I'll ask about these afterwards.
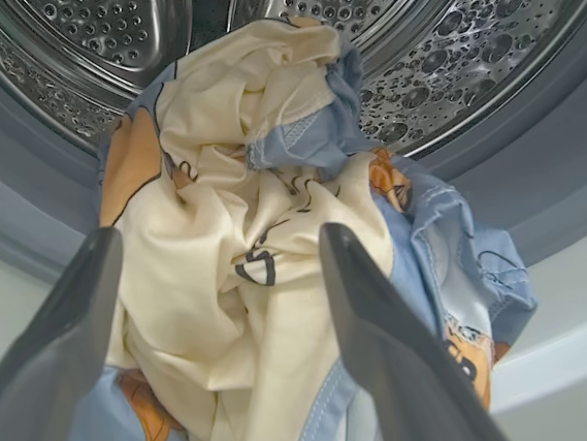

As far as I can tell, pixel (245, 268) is 15.2 centimeters from the camera.
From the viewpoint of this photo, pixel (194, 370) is 16.2 centimeters away.
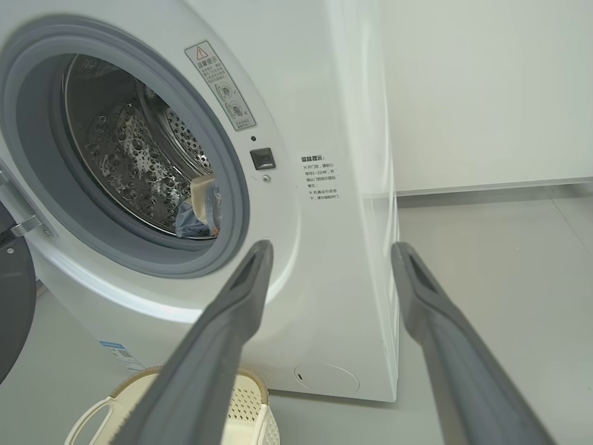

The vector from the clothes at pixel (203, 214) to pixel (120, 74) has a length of 33.6 centimeters.
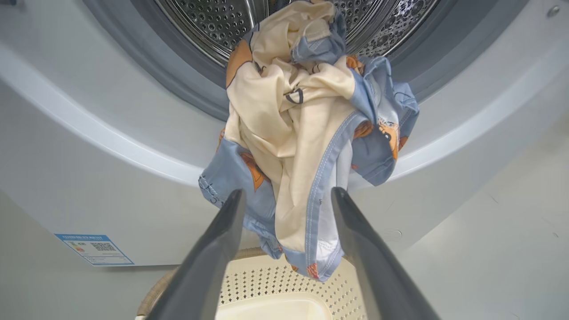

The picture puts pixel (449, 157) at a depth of 21.7 centimeters.
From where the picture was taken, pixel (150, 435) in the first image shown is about 17.9 centimeters away.
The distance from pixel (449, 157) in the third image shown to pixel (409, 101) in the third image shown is 9.1 centimeters.
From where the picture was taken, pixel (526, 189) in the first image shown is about 24.4 centimeters away.
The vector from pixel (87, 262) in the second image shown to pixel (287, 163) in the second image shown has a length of 36.8 centimeters.
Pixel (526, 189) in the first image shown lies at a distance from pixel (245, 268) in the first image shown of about 15.2 centimeters.
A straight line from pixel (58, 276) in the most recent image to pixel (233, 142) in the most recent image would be 36.1 centimeters long.
